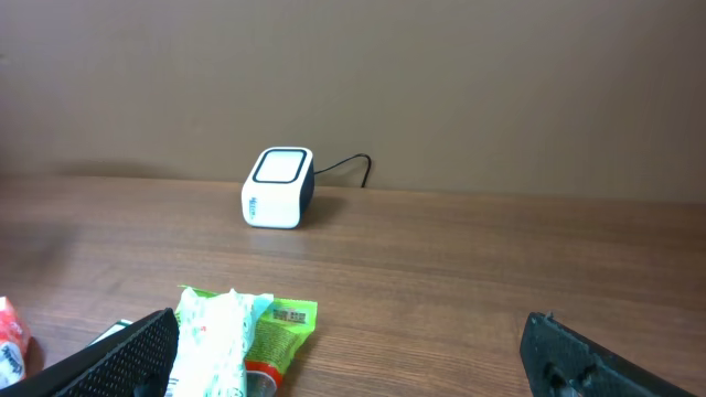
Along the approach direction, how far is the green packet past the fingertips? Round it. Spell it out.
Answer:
seventeen centimetres
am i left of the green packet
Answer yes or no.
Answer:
no
